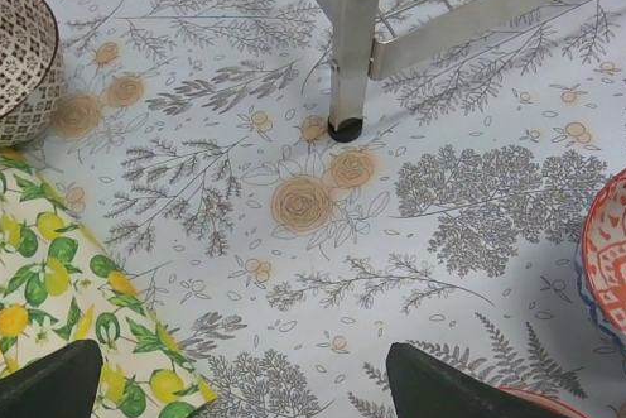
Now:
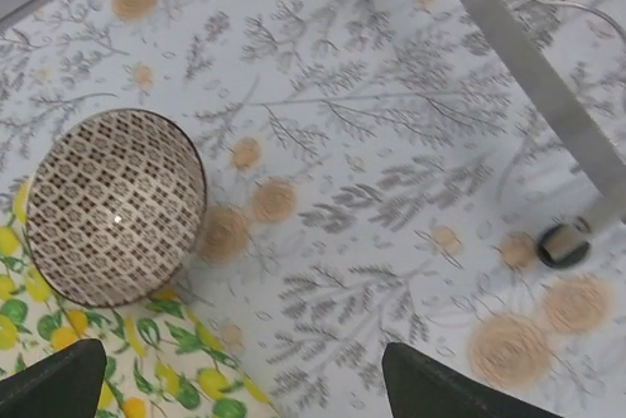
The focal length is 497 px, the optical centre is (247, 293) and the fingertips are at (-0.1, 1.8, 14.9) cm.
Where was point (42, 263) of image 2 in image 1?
out of view
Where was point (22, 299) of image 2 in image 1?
out of view
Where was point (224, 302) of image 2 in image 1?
[72, 169]
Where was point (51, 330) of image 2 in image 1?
out of view
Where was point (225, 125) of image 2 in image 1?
[91, 32]
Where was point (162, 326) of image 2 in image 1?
[9, 177]
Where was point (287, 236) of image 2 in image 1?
[133, 117]
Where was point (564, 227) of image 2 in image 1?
[342, 104]
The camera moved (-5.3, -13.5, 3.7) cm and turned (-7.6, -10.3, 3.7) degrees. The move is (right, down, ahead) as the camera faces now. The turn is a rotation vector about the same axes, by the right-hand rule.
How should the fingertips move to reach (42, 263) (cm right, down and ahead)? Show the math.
Same point in image 1: out of view, so can't triangulate
Estimated depth ≈ 29.2 cm
Right of the camera = (x − centre x) × depth ÷ focal length = (42 − 247) × 29.2 ÷ 497 = -12.0 cm
Down from the camera = (y − centre y) × depth ÷ focal length = (263 − 293) × 29.2 ÷ 497 = -1.8 cm
Offset = (right, down, depth) − fingertips = (-12.0, -1.8, 29.2) − (-0.1, 1.8, 14.9) = (-11.9, -3.6, 14.3) cm
Would closing now pinch that exact spot? no
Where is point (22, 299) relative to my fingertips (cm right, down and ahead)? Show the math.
Same point in image 1: out of view, so can't triangulate
Estimated depth ≈ 35.6 cm
Right of the camera ≈ -16.3 cm
Down from the camera ≈ 0.4 cm
Offset = (right, down, depth) − fingertips = (-16.3, 0.4, 35.6) − (-0.1, 1.8, 14.9) = (-16.2, -1.4, 20.7) cm
Would closing now pinch that exact spot? no
